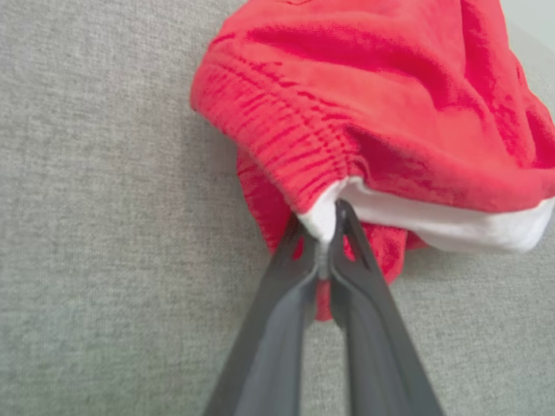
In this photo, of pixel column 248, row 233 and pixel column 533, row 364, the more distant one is pixel column 533, row 364.
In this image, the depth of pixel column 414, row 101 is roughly 120mm.
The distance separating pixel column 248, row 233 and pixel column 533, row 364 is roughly 155mm.
